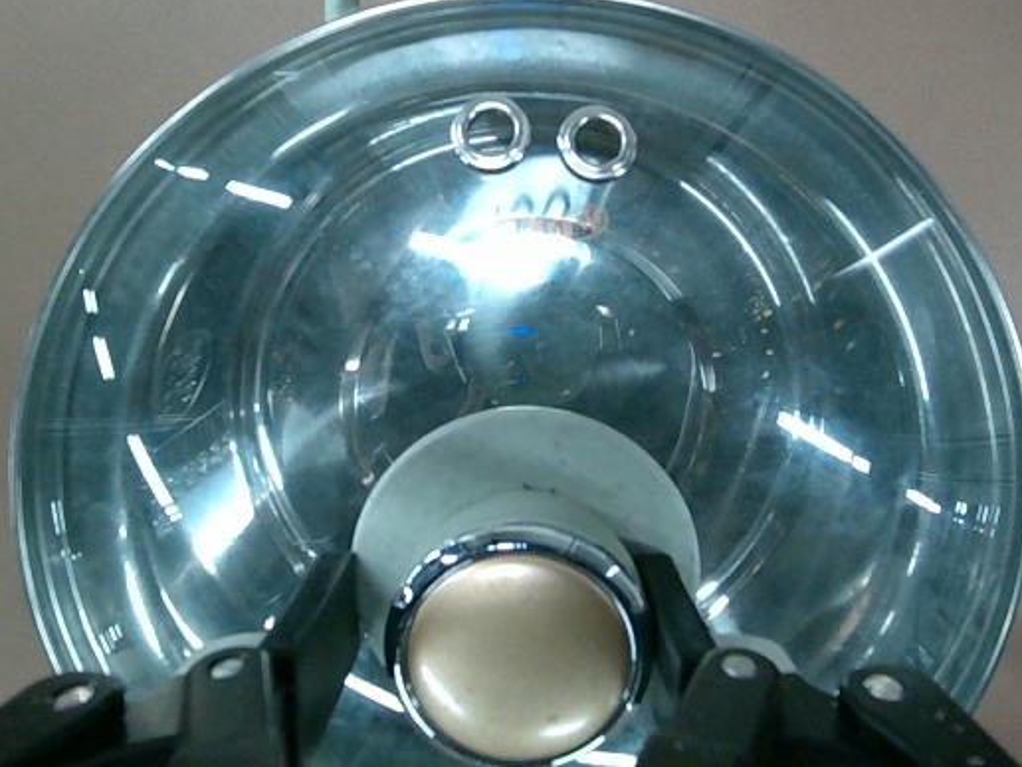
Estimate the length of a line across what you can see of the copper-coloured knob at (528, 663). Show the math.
Real size ≈ 3.7 cm
Endpoints: (421, 595), (612, 717)
Apparent size = √((612 - 421)² + (717 - 595)²) = 227 px
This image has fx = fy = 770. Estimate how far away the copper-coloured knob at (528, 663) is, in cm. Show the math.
Depth = focal length × real size / apparent size = 770 × 3.7 / 227 = 12.6 cm
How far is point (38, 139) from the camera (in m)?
0.298
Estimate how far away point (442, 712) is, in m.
0.125
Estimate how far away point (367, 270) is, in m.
0.192
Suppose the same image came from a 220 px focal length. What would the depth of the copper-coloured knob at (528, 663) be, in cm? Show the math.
Depth = focal length × real size / apparent size = 220 × 3.7 / 227 = 3.6 cm
